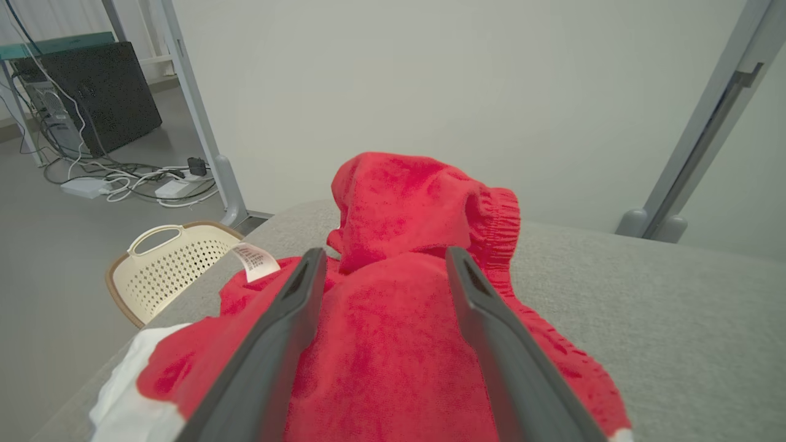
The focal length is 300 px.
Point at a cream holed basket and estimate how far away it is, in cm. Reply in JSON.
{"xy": [178, 263], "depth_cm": 69.9}
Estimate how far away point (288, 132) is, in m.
0.691
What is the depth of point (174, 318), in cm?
21.6
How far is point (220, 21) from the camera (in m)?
0.578
